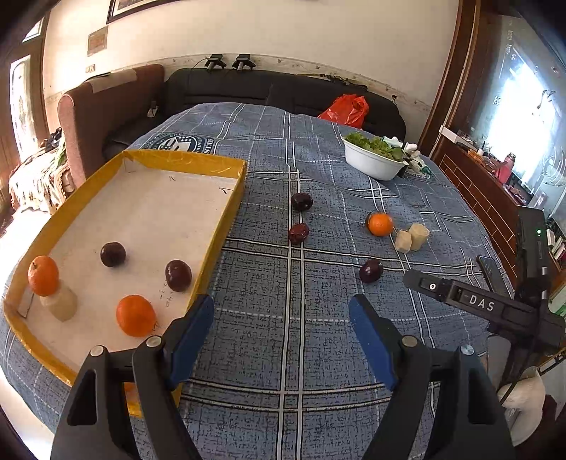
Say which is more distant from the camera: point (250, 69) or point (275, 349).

Point (250, 69).

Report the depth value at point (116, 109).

35.2 inches.

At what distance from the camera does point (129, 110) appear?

40.1 inches.

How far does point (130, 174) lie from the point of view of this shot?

11.3 inches.

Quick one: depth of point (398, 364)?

2.4 inches.

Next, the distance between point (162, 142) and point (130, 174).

5.2 inches.

